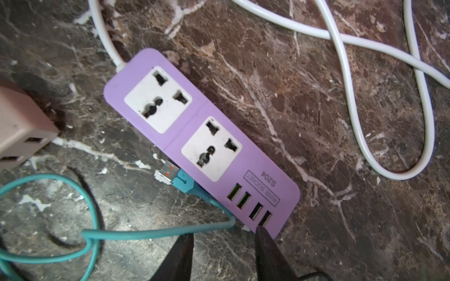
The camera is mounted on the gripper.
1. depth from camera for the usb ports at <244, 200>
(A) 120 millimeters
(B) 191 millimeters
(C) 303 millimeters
A
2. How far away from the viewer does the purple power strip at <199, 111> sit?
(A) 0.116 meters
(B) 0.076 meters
A
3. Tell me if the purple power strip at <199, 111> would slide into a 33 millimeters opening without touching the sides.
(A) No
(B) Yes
A
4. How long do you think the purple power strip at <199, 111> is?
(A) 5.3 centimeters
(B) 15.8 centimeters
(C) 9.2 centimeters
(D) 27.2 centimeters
B
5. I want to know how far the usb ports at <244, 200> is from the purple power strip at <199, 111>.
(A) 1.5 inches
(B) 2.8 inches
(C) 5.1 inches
B
